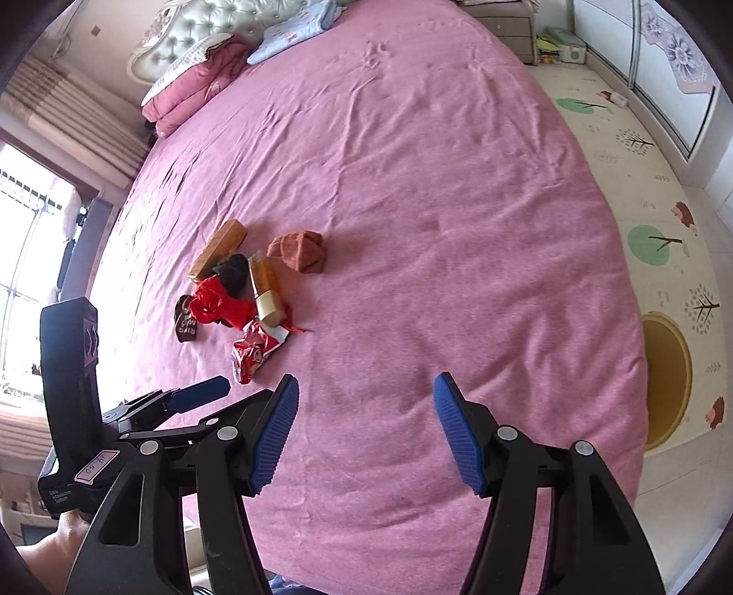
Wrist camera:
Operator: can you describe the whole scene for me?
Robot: it's a bedroom with a big bed covered in a pink sheet, with a tufted headboard and folded bedding at the far end. a small pile of things, including a red shiny wrapper and a bottle with a pale cap, sits on the left side of the bed. there's a window with curtains on the left, a patterned mat on the floor to the right, and black gripper parts with blue pads in the foreground.
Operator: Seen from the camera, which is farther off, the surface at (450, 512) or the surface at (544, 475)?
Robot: surface at (450, 512)
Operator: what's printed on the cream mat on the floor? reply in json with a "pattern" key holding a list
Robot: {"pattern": ["trees", "hedgehogs"]}
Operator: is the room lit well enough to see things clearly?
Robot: yes, bright daylight
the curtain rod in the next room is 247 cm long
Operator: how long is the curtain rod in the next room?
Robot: 247 cm
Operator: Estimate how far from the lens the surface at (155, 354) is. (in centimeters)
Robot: 48.0
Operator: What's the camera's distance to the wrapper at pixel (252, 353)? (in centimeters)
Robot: 33.7
